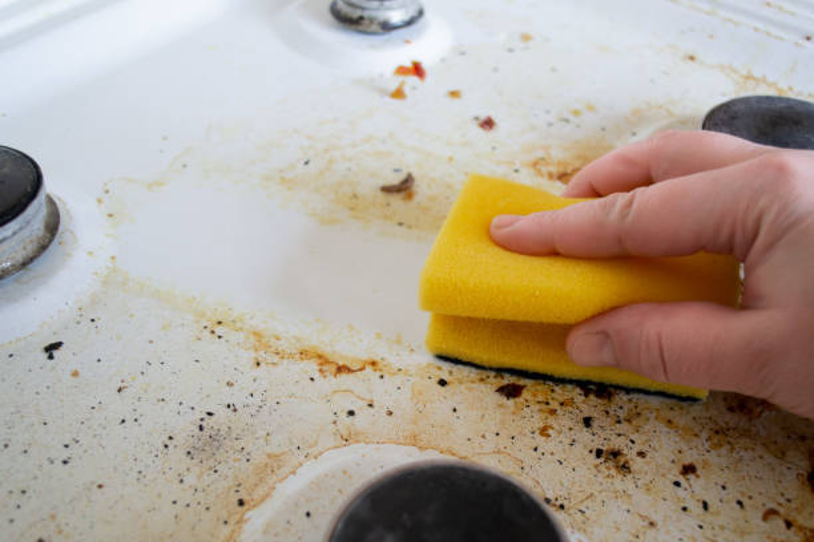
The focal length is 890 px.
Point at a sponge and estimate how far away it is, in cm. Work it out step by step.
Location: (544, 290)
Edges: (422, 276), (733, 306)
Apparent span = √((733 − 422)² + (306 − 276)²) = 312 px
Physical span ≈ 9.0 cm
Depth = focal length × physical span ÷ apparent span = 890 × 9.0 ÷ 312 = 25.7 cm
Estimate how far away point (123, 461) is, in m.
0.243
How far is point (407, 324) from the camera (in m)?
0.288
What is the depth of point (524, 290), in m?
0.250
